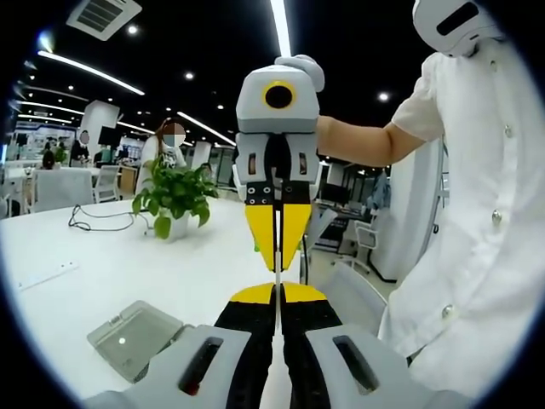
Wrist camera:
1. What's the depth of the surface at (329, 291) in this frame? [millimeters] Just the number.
352
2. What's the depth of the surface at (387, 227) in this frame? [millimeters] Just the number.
2233
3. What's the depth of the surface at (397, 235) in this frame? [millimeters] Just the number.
1953
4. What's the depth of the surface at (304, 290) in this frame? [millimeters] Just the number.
94
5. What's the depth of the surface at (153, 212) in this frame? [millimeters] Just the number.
542
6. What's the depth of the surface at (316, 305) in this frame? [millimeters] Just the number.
78
